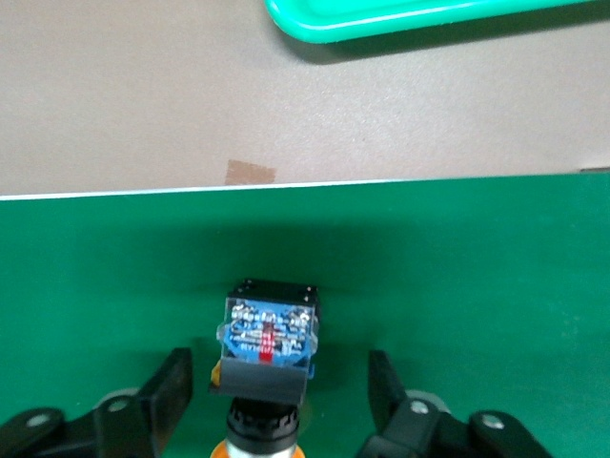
Operator: Along the approach axis only, how far from the fingertips to the green tray at [315, 21], in inches?
Robot: 1.7 inches
Operator: Please tell me if, in the camera image, the end effector must shift up or down to be aimed at the green tray at [315, 21].
Robot: up
Operator: Lateral shift needed to align the end effector with the green tray at [315, 21], in inches?
Robot: 0.6 inches to the right
